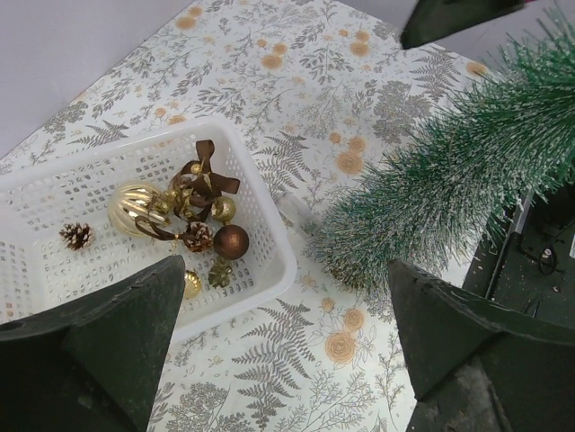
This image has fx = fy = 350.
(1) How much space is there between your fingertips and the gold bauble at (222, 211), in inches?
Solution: That's about 13.8 inches.
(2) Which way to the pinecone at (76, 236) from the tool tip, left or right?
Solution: Easy: left.
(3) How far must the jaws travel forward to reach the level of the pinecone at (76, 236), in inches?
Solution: Something like 7.7 inches.
